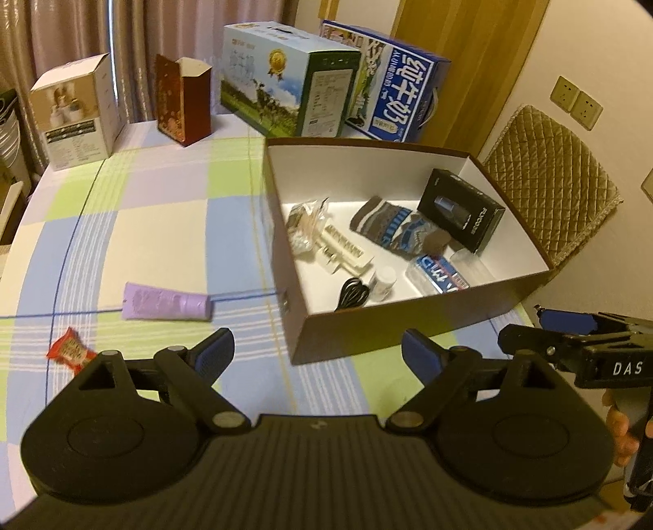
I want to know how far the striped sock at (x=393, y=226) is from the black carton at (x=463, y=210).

Roughly 4.4 in.

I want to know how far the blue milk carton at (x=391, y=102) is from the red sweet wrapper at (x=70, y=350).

Roughly 26.2 in.

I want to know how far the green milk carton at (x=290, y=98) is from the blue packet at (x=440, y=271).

Roughly 14.3 in.

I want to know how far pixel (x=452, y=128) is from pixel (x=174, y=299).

Roughly 35.4 in.

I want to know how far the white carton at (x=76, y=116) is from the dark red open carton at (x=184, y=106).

Roughly 8.1 in.

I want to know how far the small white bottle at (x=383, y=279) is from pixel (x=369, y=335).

Roughly 3.2 in.

